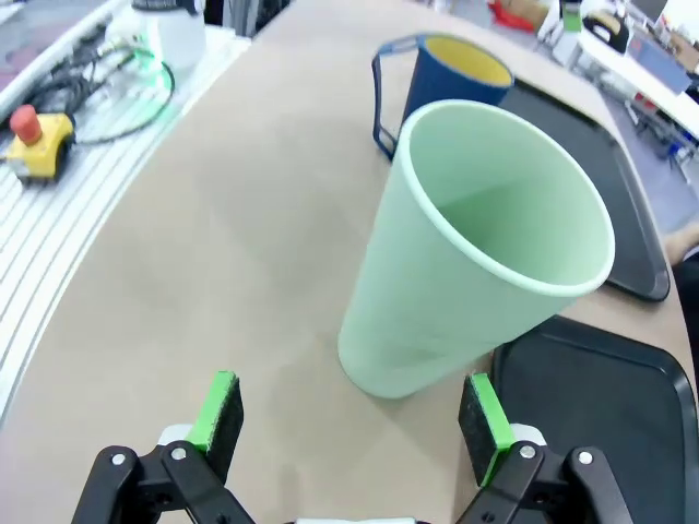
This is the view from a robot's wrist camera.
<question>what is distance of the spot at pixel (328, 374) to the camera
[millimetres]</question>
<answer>The depth is 241 mm.</answer>
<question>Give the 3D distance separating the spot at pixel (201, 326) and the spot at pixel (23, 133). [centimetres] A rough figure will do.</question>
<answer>Estimated: 38 cm.</answer>
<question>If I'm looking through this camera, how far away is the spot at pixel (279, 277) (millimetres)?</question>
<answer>269 mm or so.</answer>
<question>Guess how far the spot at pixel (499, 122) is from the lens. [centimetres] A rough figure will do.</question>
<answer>The camera is 15 cm from the spot at pixel (499, 122).</answer>
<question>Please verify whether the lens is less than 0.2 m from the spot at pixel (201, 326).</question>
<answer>nope</answer>
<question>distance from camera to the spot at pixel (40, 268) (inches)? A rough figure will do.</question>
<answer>14 in or so.</answer>
